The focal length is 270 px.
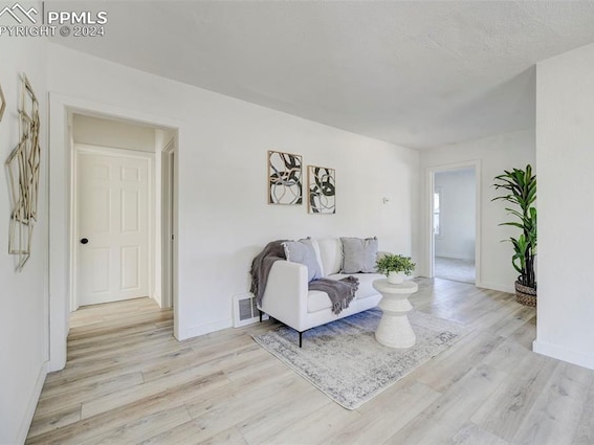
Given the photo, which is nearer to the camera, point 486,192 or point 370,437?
point 370,437

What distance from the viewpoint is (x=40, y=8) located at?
6.06 ft

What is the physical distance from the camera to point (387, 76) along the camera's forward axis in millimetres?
2531

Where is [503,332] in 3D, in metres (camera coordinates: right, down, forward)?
(2.12, 1.12, 2.66)

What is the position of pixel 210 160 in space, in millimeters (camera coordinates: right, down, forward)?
(-890, -644, 2867)

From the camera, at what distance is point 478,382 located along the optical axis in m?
1.87

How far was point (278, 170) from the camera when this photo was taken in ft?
10.9

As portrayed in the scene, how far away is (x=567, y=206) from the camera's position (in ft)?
6.92

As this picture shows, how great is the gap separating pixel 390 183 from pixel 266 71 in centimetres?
308

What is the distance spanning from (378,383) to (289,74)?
8.80 ft

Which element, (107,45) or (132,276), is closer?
(107,45)

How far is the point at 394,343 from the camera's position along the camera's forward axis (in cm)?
241

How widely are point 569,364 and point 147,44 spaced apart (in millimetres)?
4194

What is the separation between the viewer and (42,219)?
208 centimetres

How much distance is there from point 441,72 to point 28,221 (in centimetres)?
328

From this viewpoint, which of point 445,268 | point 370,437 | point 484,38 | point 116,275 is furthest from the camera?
point 445,268

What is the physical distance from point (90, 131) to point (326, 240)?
11.0 feet

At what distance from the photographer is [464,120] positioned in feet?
11.8

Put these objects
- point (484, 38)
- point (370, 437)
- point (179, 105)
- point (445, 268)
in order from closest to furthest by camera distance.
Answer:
point (370, 437), point (484, 38), point (179, 105), point (445, 268)

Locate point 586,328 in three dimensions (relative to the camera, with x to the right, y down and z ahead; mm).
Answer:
(2315, 844, 2037)

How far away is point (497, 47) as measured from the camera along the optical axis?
6.73ft

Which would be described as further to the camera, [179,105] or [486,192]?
[486,192]

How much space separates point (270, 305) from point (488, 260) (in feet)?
12.4
